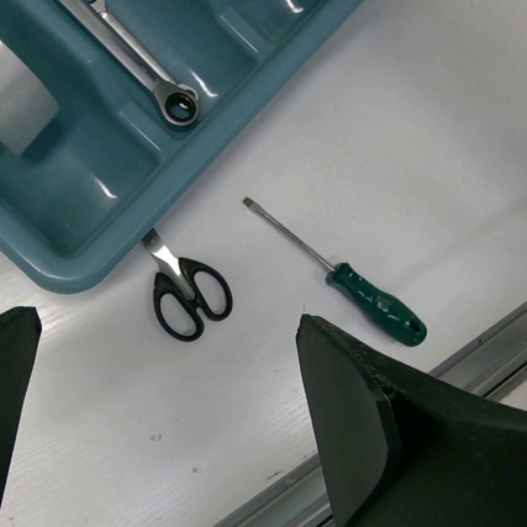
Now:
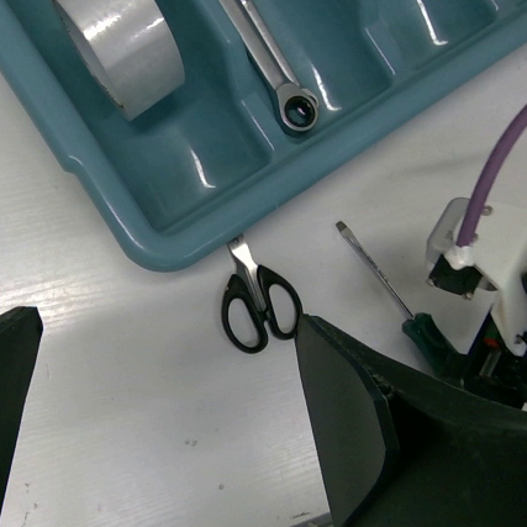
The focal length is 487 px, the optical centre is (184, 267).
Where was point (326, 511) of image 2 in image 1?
[297, 466]
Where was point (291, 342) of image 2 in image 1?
[227, 322]
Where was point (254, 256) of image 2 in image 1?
[173, 250]
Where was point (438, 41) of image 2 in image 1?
[297, 9]
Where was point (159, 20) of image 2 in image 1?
[14, 60]
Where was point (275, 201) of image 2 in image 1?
[166, 200]
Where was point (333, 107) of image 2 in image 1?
[213, 94]
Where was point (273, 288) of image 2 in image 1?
[197, 275]
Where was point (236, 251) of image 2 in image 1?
[155, 251]
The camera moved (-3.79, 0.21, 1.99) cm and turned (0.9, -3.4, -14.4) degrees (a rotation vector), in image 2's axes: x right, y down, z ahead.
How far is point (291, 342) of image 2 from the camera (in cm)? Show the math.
In image 1: (227, 322)
Lens distortion: small
Corrected for the turn = (227, 322) rotated by (-0.9, 3.4, 14.4) degrees = (240, 343)
Disparity in x = 240 - 291 = -51 px
Pixels from centre = 240 - 184 = 56 px
Depth = (focal length × move right - pixels from centre × move ahead) / disparity = (487 × (-3.79) - 56 × 1.99) / (-51) = (-1845.73 - 111.44) / (-51) = -1957.17 / (-51) = 38.4 cm
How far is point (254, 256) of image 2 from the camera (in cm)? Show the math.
In image 1: (173, 250)
Lens distortion: small
Corrected for the turn = (173, 250) rotated by (-0.9, 3.4, 14.4) degrees = (205, 259)
Disparity in x = 205 - 254 = -49 px
Pixels from centre = 205 - 184 = 21 px
Depth = (focal length × move right - pixels from centre × move ahead) / disparity = (487 × (-3.79) - 21 × 1.99) / (-49) = (-1845.73 - 41.79) / (-49) = -1887.52 / (-49) = 38.5 cm
